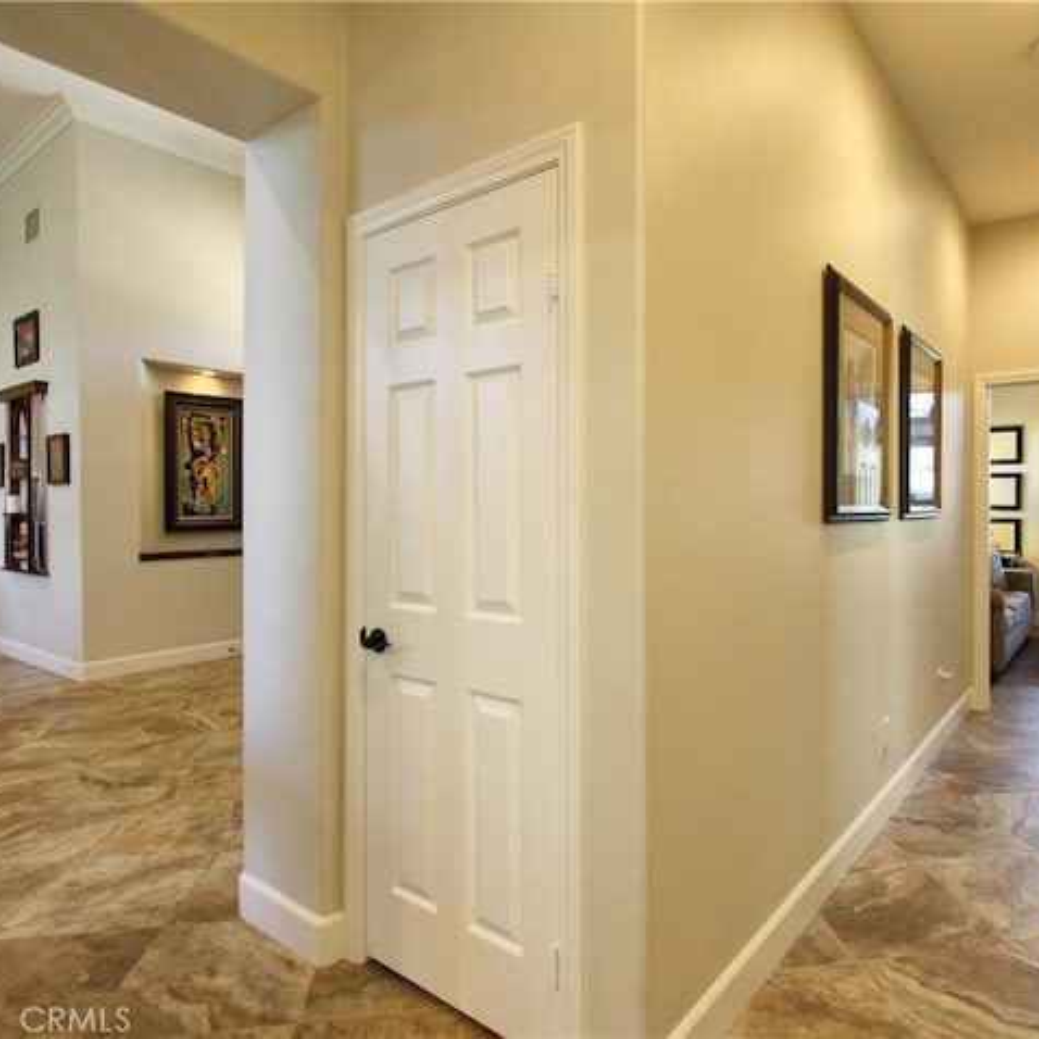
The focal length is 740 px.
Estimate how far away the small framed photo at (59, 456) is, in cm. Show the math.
Edges: (58, 433), (58, 486)
Real size ≈ 36.6 cm
Size in the image = 486 − 433 = 53 px
Depth = focal length × real size ÷ size in the image = 740 × 36.6 ÷ 53 = 511.0 cm
